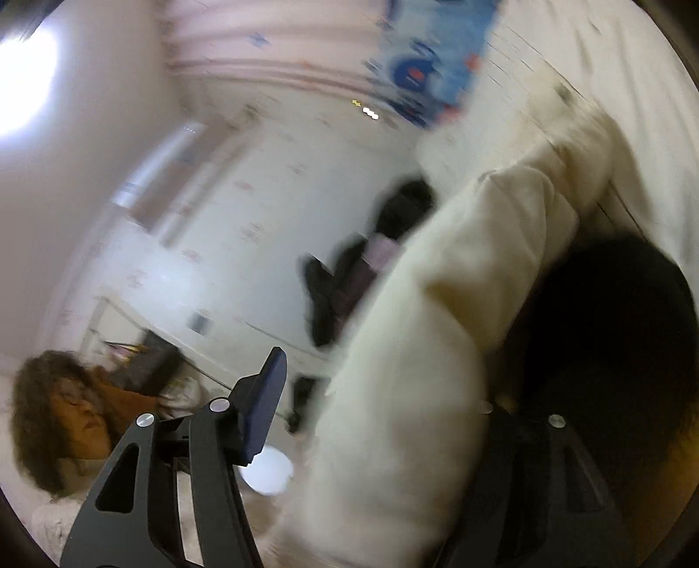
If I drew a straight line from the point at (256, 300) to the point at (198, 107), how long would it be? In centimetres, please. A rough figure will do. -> 193 cm.
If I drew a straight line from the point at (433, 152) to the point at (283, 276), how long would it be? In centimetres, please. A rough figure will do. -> 97 cm.
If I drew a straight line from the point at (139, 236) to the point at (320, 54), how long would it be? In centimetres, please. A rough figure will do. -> 153 cm.
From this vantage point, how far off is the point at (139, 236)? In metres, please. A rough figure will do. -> 1.32 m.
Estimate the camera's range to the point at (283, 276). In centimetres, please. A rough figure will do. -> 133 cm.
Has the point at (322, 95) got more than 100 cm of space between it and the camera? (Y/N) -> Y.
